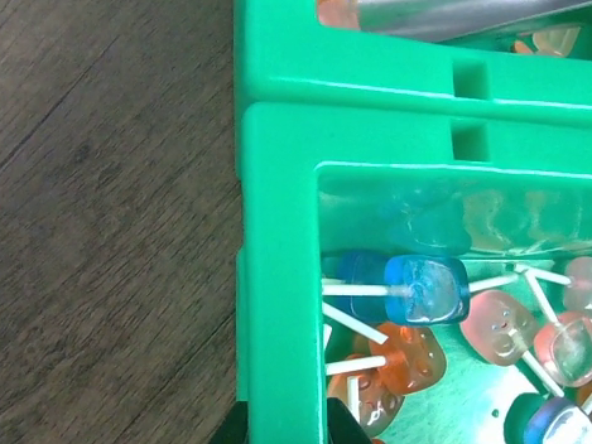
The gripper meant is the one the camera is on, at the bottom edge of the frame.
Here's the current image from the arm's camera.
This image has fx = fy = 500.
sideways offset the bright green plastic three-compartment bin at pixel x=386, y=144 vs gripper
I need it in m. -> It's 0.015m to the right.
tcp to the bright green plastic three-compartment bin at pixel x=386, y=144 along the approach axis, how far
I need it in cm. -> 0.7cm along the approach axis.
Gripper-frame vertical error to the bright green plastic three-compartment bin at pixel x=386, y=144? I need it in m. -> Go 0.053m up.
